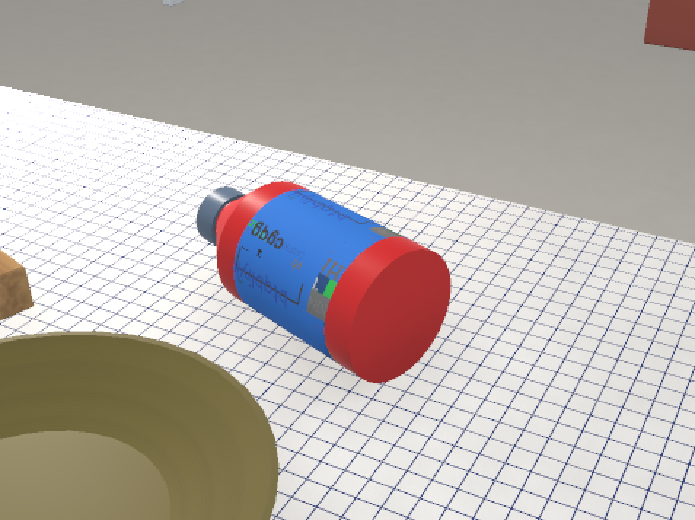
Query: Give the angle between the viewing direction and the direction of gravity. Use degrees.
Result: 59
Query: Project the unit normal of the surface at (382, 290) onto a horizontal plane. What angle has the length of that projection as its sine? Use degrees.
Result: 90
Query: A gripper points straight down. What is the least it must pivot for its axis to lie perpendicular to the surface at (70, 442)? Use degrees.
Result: 0
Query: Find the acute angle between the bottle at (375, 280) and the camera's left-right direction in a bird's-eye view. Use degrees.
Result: 47
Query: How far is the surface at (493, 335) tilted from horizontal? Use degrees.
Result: 0
